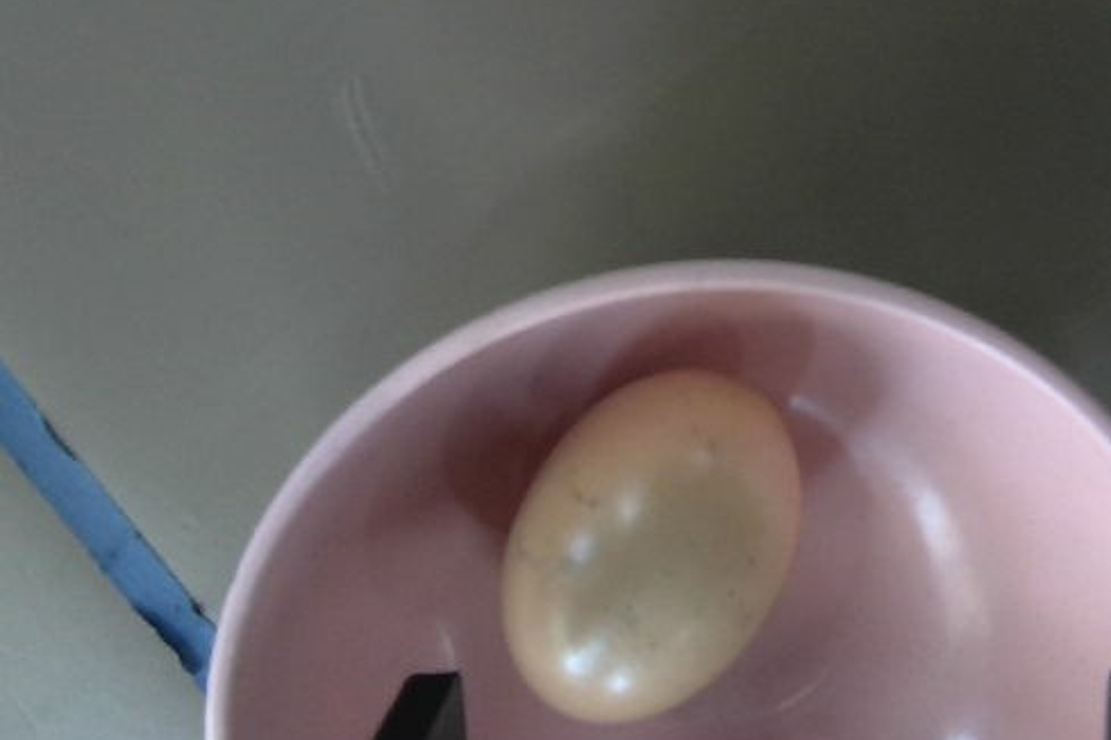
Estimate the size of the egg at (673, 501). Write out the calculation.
Actual size ≈ 5.7 cm
Endpoints: (568, 713), (733, 382)
Size in pixels = √((733 - 568)² + (713 - 382)²) = 370 px
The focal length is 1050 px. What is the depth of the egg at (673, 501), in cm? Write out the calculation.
Depth = focal length × actual size / size in pixels = 1050 × 5.7 / 370 = 16.2 cm
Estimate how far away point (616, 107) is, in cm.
17.5
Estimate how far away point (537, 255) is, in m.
0.180
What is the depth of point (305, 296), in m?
0.180
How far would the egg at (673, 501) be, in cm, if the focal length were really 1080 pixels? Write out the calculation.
Depth = focal length × actual size / size in pixels = 1080 × 5.7 / 370 = 16.6 cm
